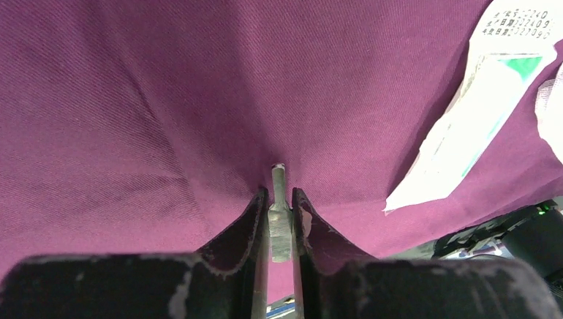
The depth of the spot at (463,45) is 0.121 meters.
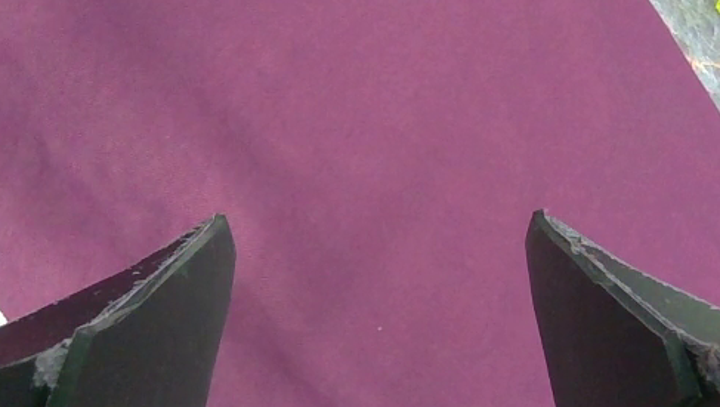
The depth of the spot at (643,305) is 0.091 meters.
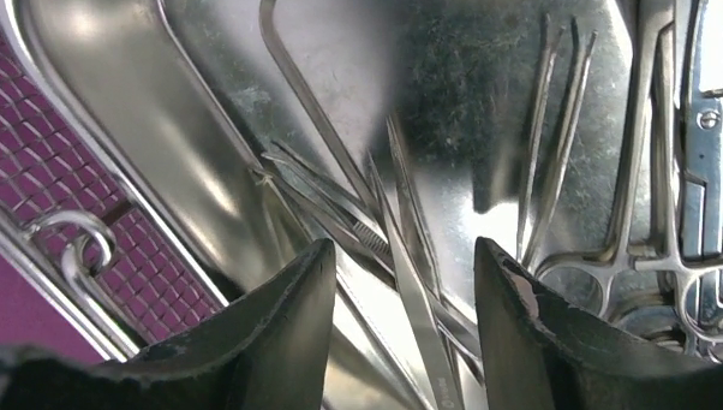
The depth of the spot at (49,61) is 0.122 meters.
